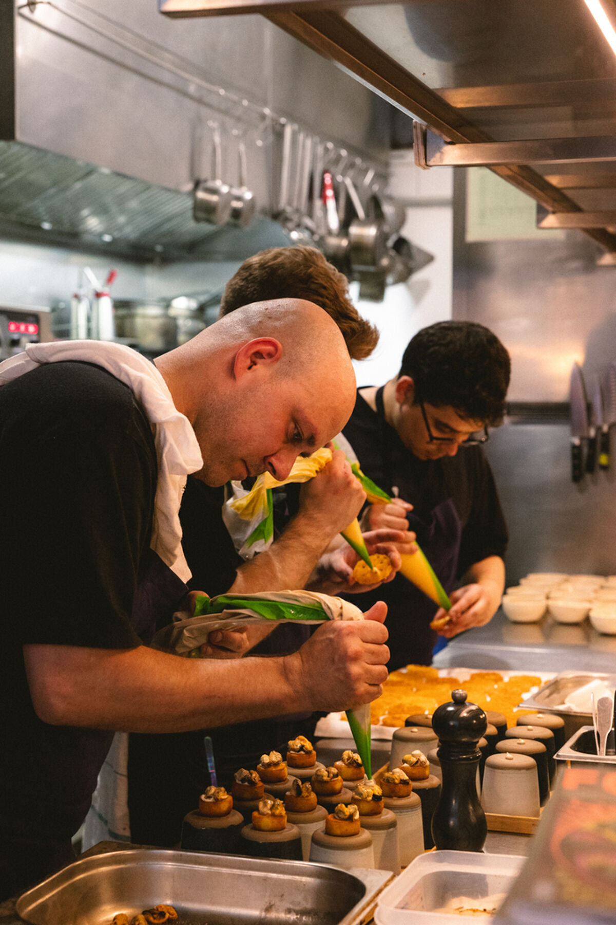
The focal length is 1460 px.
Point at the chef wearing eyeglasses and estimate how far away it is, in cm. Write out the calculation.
Position in the image: (437, 476)
Edge pixels: (428, 662), (440, 324)
Apparent size = sqrt((440 - 428)^2 + (662 - 324)^2) = 338 px
True size ≈ 72.6 cm
Distance = focal length * true size / apparent size = 1460 * 72.6 / 338 = 313.6 cm
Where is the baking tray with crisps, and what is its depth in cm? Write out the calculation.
Position in the image: (439, 691)
Edge pixels: (319, 721), (553, 676)
Apparent size = sqrt((553 - 319)^2 + (721 - 676)^2) = 238 px
True size ≈ 43.6 cm
Distance = focal length * true size / apparent size = 1460 * 43.6 / 238 = 267.5 cm
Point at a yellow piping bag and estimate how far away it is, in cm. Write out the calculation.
Position in the image: (409, 560)
Edge pixels: (337, 437), (444, 609)
Apparent size = sqrt((444 - 337)^2 + (609 - 437)^2) = 203 px
True size ≈ 39.5 cm
Distance = focal length * true size / apparent size = 1460 * 39.5 / 203 = 284.1 cm
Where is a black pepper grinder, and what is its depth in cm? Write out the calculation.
Position in the image: (458, 775)
Edge pixels: (458, 690), (458, 849)
Apparent size = 849 - 690 = 159 px
True size ≈ 21.4 cm
Distance = focal length * true size / apparent size = 1460 * 21.4 / 159 = 196.5 cm
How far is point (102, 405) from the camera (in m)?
1.83
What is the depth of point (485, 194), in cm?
434.1
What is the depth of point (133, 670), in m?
1.83
